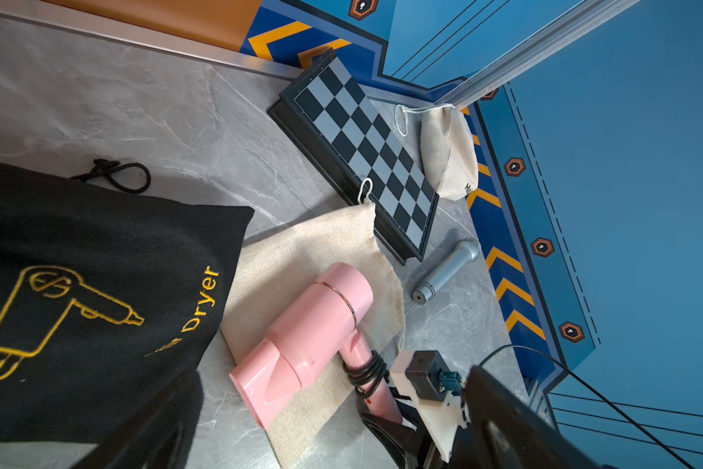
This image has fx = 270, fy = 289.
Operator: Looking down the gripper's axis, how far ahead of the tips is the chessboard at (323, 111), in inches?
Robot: 13.7in
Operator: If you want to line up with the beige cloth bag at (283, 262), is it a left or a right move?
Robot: left
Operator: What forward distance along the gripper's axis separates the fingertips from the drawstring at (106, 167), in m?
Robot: 0.172m
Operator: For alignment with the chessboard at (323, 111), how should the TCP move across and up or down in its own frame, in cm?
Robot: 1.6cm to the left, then 5.4cm up
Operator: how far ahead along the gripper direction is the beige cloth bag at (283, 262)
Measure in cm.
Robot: 21.2cm
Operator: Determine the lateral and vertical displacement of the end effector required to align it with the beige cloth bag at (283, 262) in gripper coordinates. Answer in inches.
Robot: 2.5in to the left, then 3.7in down
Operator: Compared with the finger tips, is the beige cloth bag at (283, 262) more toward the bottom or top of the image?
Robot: top
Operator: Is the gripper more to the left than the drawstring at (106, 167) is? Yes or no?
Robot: no
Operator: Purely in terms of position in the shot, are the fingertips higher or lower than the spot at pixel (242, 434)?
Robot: higher
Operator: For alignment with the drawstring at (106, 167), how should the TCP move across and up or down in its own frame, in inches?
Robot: 7.9in to the left, then 1.1in up
